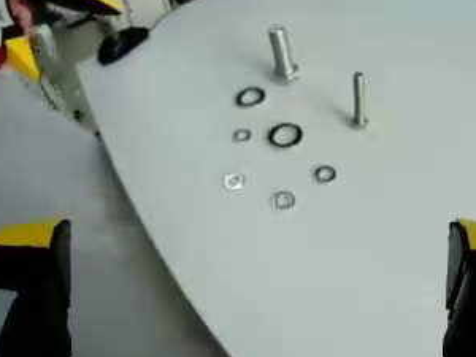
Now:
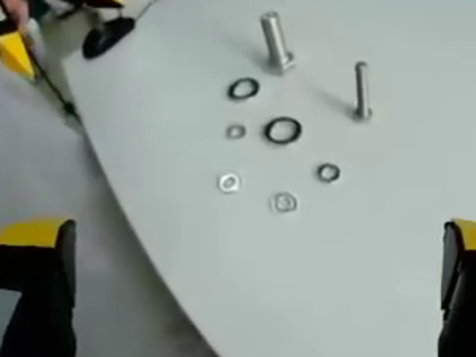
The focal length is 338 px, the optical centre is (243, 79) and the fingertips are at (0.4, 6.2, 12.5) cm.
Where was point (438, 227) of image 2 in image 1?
[442, 228]
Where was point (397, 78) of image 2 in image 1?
[397, 90]
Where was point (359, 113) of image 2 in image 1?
[356, 121]
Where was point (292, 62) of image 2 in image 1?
[297, 73]
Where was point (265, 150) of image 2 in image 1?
[268, 152]
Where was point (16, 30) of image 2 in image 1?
[23, 35]
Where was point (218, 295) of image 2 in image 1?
[224, 292]
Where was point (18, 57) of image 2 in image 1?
[26, 61]
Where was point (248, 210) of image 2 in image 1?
[251, 207]
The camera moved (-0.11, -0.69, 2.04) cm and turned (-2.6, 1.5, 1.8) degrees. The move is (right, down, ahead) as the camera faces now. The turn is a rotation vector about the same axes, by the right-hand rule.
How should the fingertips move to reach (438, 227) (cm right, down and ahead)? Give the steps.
Match in image 1: (442, 228)
Lens distortion: too large to triangulate
Estimated depth ≈ 18.7 cm
Right of the camera ≈ 13.4 cm
Down from the camera ≈ 10.2 cm
From the fingertips = (right, down, depth) - fingertips = (13.4, 10.2, 18.7) - (0.4, 6.2, 12.5) = (13.0, 4.0, 6.2) cm
Is that point where the fingertips would close? no
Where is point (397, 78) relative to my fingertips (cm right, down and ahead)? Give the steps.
Match in image 1: (397, 90)
Lens distortion: too large to triangulate
Estimated depth ≈ 30.9 cm
Right of the camera ≈ 15.2 cm
Down from the camera ≈ -0.1 cm
From the fingertips = (right, down, depth) - fingertips = (15.2, -0.1, 30.9) - (0.4, 6.2, 12.5) = (14.8, -6.3, 18.4) cm
Is that point where the fingertips would close? no
